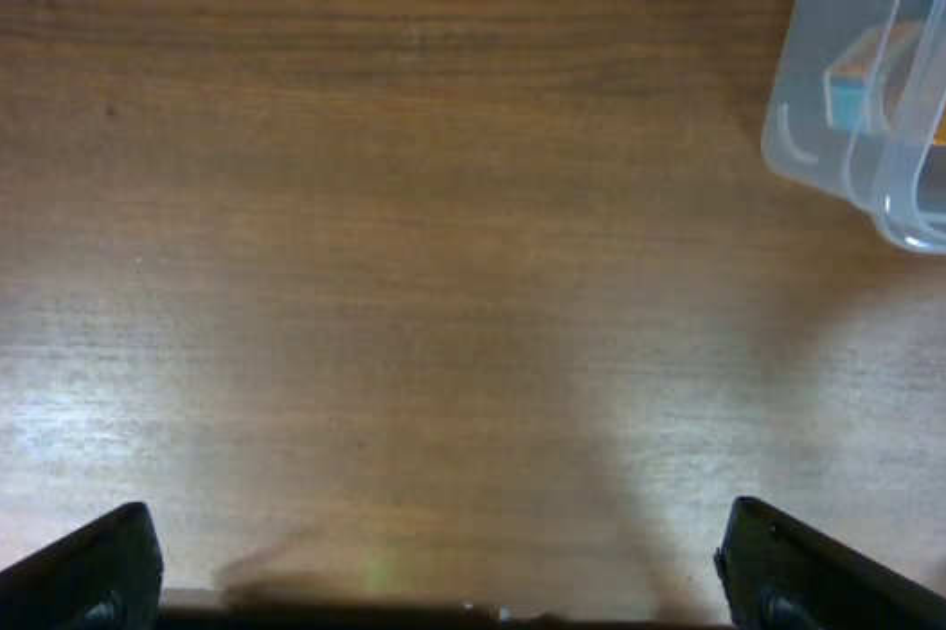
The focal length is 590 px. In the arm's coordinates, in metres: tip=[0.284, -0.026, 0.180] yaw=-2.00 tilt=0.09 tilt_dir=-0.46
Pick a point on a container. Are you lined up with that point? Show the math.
Container: pixel (882, 170)
Spot straight below the gripper: (444, 251)
Gap right in the image ≈ 0.132 m
Gap up in the image ≈ 0.048 m
Image right, in the arm's axes = (cos(yaw), sin(yaw)) = (cos(-2.00), sin(-2.00)) = (-0.416, -0.909)
Image up, in the arm's axes = (-sin(yaw), cos(yaw)) = (0.909, -0.416)
Move = gap right · image right + gap up · image up = 0.132 · (-0.416, -0.909) + 0.048 · (0.909, -0.416) = (-0.011, -0.140) m
New position = tip + move = (0.284, -0.026) + (-0.011, -0.140) = (0.273, -0.166) m
Length of the move = √((-0.011)² + (-0.140)²) = 0.140 m
Lined up (within 0.02 m)? 0.140 ≥ 0.02, so no
